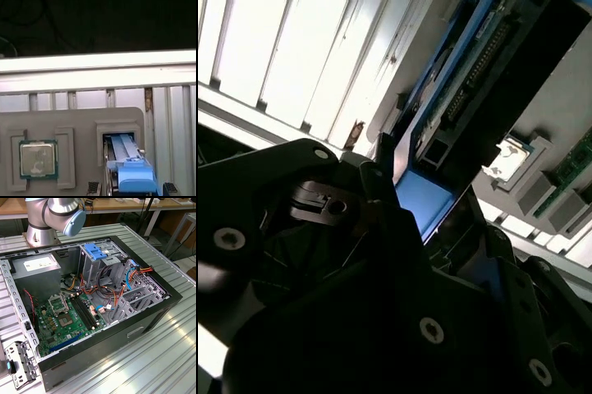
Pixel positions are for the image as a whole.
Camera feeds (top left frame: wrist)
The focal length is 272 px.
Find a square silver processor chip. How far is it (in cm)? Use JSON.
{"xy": [37, 159], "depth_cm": 26.0}
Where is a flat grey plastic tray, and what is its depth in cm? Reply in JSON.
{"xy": [81, 120], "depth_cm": 27.5}
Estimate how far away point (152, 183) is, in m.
0.131
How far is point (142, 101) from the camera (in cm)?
28.6
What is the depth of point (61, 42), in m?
1.115
